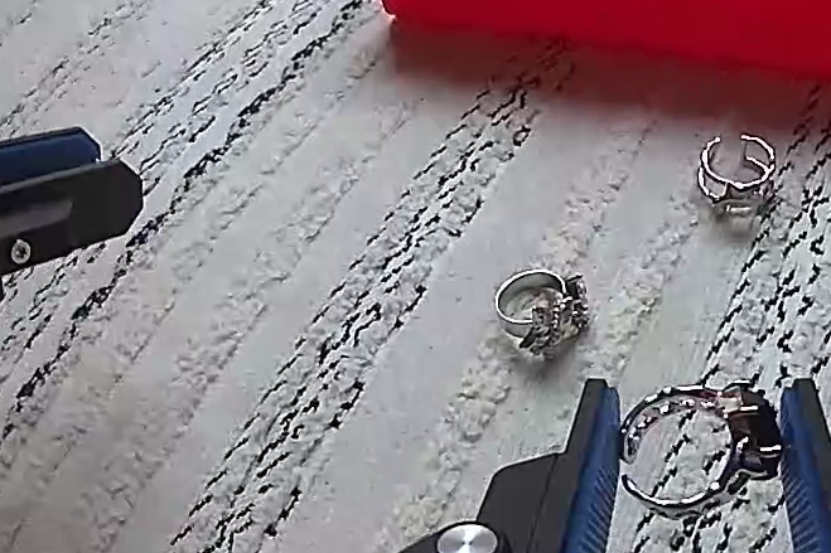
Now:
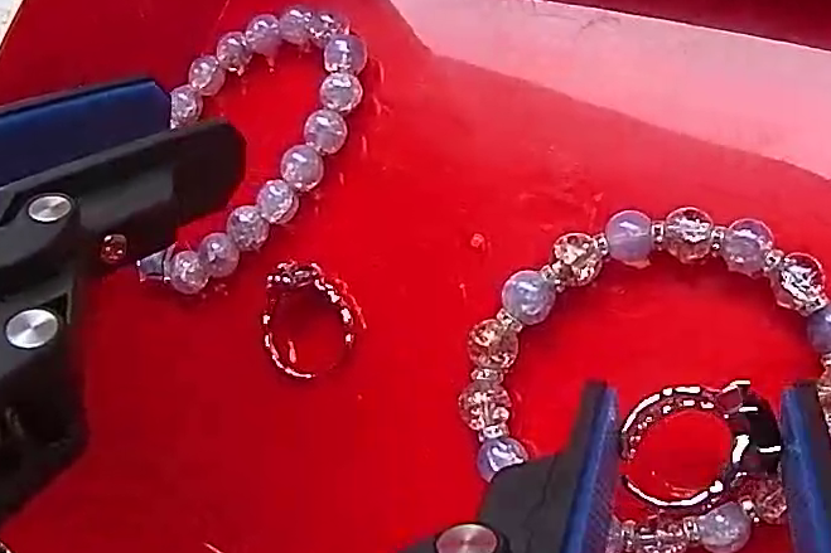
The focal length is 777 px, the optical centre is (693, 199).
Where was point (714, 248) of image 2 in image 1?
out of view
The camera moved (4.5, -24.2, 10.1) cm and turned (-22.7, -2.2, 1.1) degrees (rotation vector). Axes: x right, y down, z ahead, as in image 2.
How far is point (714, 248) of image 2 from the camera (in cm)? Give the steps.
Same point in image 1: out of view, so can't triangulate
Depth by eye ~ 14.6 cm
